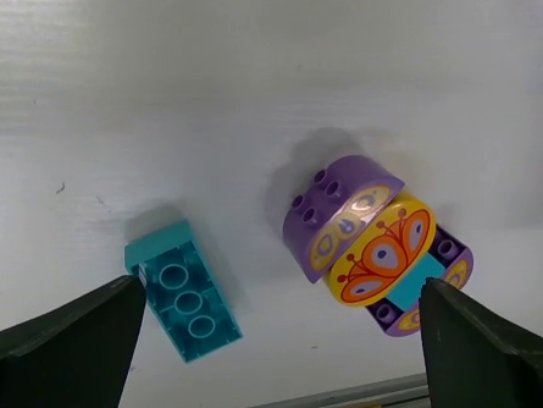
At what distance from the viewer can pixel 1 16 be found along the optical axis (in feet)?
0.583

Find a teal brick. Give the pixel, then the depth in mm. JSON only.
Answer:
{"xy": [182, 292], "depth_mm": 219}

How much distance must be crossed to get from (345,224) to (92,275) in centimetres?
12.0

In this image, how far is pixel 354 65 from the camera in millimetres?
221

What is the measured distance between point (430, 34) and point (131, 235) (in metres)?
0.167

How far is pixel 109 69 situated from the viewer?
0.636 feet

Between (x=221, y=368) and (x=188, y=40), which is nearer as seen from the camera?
(x=188, y=40)

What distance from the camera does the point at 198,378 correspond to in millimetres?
267

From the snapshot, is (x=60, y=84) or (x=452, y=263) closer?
(x=60, y=84)

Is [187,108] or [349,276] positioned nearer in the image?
[187,108]

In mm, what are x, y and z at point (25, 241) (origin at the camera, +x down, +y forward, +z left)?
(16, 210, 107)

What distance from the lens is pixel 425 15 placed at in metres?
0.221

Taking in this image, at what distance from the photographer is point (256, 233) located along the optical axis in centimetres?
24.1

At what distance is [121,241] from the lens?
0.223 meters

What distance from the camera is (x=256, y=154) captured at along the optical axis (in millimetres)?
225

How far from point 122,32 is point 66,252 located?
0.098 metres

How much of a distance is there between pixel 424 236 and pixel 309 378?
0.399 feet

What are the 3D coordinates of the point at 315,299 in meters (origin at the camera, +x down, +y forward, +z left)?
(0.054, 0.268, -0.025)
